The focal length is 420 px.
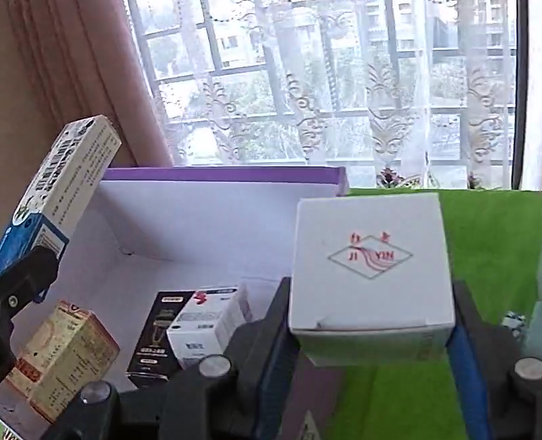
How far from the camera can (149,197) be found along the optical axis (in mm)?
380

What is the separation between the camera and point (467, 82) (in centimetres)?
64.4

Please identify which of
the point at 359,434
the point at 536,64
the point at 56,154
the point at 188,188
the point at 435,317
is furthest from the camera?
the point at 536,64

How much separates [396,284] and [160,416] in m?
0.06

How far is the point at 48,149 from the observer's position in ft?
2.91

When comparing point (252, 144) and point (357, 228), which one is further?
point (252, 144)

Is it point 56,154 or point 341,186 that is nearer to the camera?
point 56,154

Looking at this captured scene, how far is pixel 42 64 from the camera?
0.76 m

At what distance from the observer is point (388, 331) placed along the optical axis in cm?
9.4

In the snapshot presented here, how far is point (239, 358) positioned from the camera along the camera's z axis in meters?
0.09

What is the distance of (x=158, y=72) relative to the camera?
3.089 ft

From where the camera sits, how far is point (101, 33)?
679 millimetres

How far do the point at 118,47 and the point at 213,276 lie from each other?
540 mm

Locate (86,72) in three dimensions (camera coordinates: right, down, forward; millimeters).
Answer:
(-375, -269, 720)

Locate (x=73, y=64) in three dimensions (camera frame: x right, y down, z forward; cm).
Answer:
(-40.8, -28.8, 71.7)

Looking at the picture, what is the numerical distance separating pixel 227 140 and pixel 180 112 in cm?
15.7

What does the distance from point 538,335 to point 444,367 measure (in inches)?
2.76

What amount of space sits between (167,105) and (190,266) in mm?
691

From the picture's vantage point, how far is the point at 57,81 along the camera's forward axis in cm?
76.4

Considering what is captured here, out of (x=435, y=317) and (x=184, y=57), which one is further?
(x=184, y=57)

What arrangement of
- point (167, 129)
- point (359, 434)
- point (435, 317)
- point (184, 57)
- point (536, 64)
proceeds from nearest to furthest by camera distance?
1. point (435, 317)
2. point (359, 434)
3. point (536, 64)
4. point (184, 57)
5. point (167, 129)

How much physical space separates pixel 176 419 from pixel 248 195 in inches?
10.10

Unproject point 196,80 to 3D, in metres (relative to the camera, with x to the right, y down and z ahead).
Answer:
(-0.178, -0.305, 0.889)
